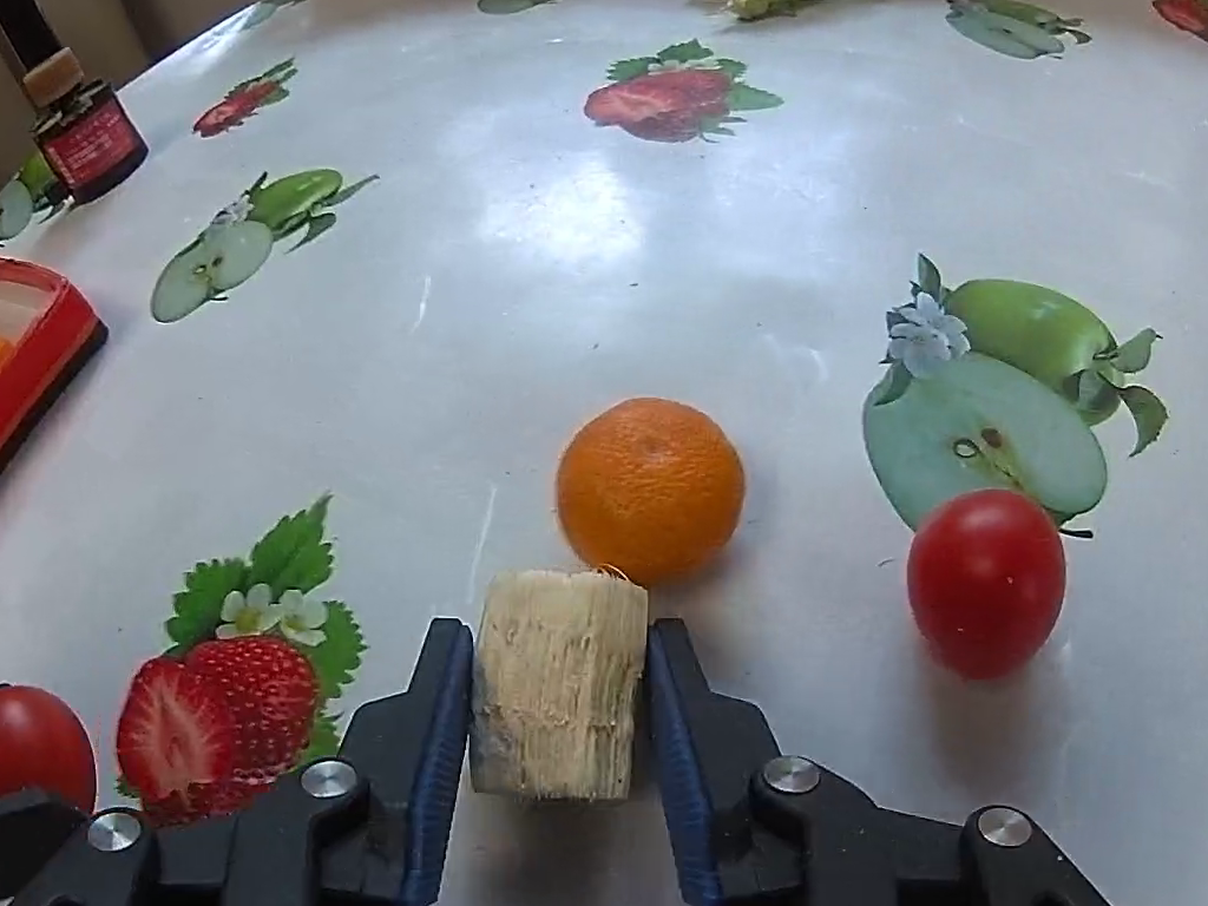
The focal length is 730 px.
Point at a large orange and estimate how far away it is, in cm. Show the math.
Pixel: (648, 485)
Opposite edges: (568, 541), (728, 441)
Span in the image = sqrt((728 - 568)**2 + (541 - 441)**2) = 189 px
Actual span ~ 3.4 cm
Distance from the camera = focal length * actual span / span in the image = 730 * 3.4 / 189 = 13.1 cm
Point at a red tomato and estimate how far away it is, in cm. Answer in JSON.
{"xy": [989, 555], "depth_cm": 10.1}
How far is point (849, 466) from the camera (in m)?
0.15
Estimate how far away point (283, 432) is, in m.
0.19
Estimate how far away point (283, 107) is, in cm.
34.2
